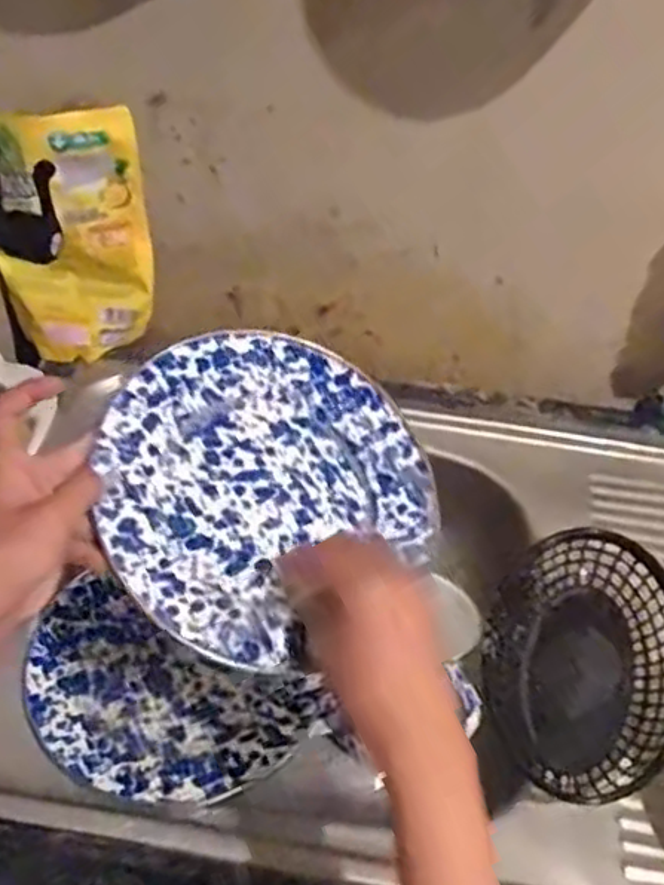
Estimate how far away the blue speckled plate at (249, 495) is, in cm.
51.7
